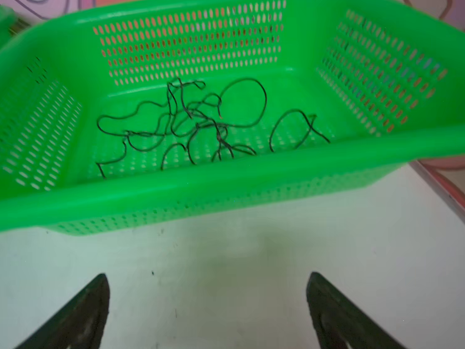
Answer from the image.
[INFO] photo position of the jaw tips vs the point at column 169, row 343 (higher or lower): higher
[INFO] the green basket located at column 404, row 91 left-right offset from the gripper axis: 0.173m to the right
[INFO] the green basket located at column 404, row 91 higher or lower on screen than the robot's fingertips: higher
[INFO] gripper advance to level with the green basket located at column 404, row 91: 0.131m
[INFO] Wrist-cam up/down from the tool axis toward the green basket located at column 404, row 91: up
